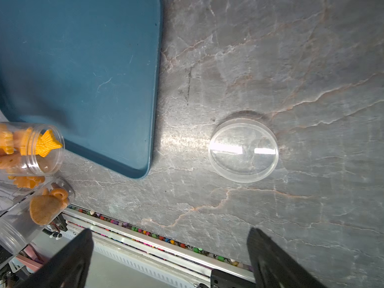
Camera view: the teal tray seen at (84, 78) left or right of the gripper?
Answer:
The answer is left.
Please tell me how far I should go up or down in the end effector's frame to center on the teal tray seen at (84, 78). Give it in centimeters.
Answer:
Nudge it 6.4 centimeters up.
